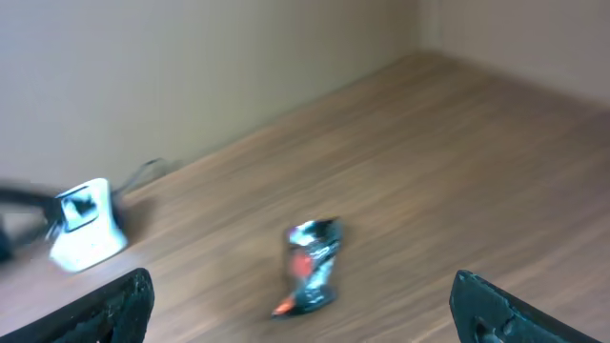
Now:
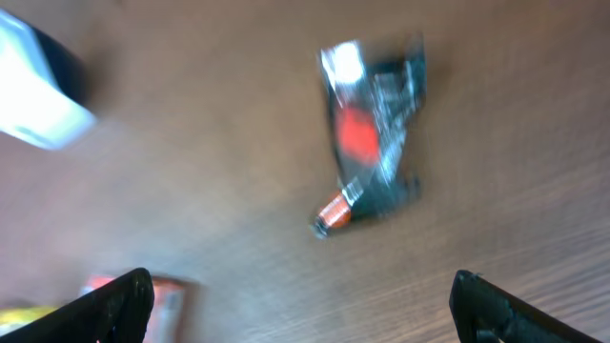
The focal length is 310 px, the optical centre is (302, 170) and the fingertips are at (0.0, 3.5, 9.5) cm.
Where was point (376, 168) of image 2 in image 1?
[310, 280]
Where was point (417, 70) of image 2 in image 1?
[337, 228]
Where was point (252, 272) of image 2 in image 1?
out of view
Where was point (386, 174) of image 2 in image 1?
[316, 284]
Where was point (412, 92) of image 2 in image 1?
[333, 239]
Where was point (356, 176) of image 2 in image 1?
[299, 287]
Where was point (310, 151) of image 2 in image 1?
[268, 277]
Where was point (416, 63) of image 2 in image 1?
[338, 227]
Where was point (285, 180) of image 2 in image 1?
[250, 294]
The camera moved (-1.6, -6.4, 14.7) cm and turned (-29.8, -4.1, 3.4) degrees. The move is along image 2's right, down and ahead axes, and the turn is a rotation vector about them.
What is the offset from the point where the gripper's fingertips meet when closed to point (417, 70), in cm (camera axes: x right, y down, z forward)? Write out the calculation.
Match in image 1: (337, 228)
Lens distortion: small
Without the rotation = (337, 228) rotated by (29.8, 4.1, -3.4) degrees = (361, 59)
Shift in x = 361 − 417 = -56 px
Pixels from centre = 361 − 302 = 59 px
Depth = (focal length × move right − pixels from centre × move ahead) ÷ shift = (310 × (-1.6) − 59 × 14.7) ÷ (-56) = (-496 − 867.3) ÷ (-56) = -1363.3 ÷ (-56) = 24.3 cm
Right of the camera = (x − centre x) × depth ÷ focal length = (417 − 302) × 24.3 ÷ 310 = 9.0 cm
Down from the camera = (y − centre y) × depth ÷ focal length = (70 − 170) × 24.3 ÷ 310 = -7.8 cm
From the fingertips = (right, down, depth) − fingertips = (9.0, -7.8, 24.3) − (0.0, 3.5, 9.5) = (9.0, -11.3, 14.8) cm
Between the fingers? no
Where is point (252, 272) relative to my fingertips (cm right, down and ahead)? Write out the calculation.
Match in image 1: out of view, so can't triangulate
Depth ≈ 24.7 cm
Right of the camera = (x − centre x) × depth ÷ focal length = (252 − 302) × 24.7 ÷ 310 = -4.0 cm
Down from the camera = (y − centre y) × depth ÷ focal length = (272 − 170) × 24.7 ÷ 310 = 8.1 cm
From the fingertips = (right, down, depth) − fingertips = (-4.0, 8.1, 24.7) − (0.0, 3.5, 9.5) = (-4.0, 4.6, 15.2) cm
Between the fingers? no
